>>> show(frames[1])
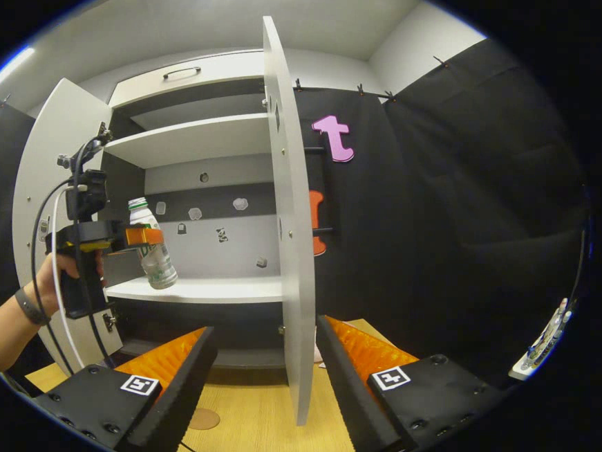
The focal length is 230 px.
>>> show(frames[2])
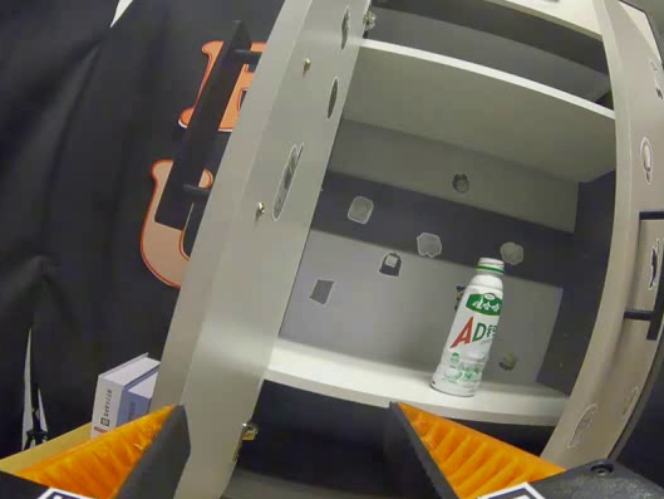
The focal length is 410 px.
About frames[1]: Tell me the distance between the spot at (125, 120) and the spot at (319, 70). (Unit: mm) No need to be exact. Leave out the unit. 1196
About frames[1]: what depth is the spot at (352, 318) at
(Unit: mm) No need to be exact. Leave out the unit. 947
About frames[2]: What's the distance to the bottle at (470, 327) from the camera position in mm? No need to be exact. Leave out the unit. 452
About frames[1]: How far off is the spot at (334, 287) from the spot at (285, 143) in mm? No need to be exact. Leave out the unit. 843
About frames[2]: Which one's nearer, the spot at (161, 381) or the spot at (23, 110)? spot at (161, 381)
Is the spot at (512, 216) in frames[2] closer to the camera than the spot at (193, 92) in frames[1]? nope
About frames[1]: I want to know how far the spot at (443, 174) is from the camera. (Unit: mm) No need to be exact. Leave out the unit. 791
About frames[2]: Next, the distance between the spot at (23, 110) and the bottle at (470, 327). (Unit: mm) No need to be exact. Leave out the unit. 845
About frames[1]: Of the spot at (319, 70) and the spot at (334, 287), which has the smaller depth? spot at (334, 287)
